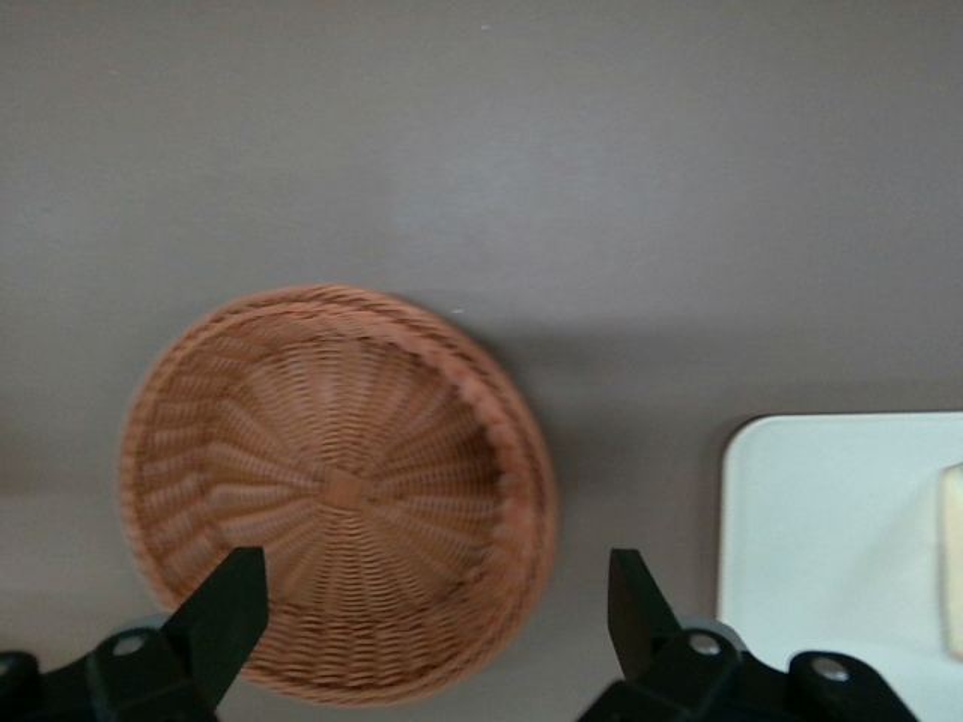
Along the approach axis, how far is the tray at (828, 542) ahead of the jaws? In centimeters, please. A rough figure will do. 23 cm.
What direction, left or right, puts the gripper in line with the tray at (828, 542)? Right.
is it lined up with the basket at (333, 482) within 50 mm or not Nope.
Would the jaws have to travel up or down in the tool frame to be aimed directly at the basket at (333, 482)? Down.
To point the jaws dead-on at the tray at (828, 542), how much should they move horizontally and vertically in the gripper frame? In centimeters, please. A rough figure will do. Right: 26 cm, down: 11 cm.
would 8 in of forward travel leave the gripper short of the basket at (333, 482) Yep.
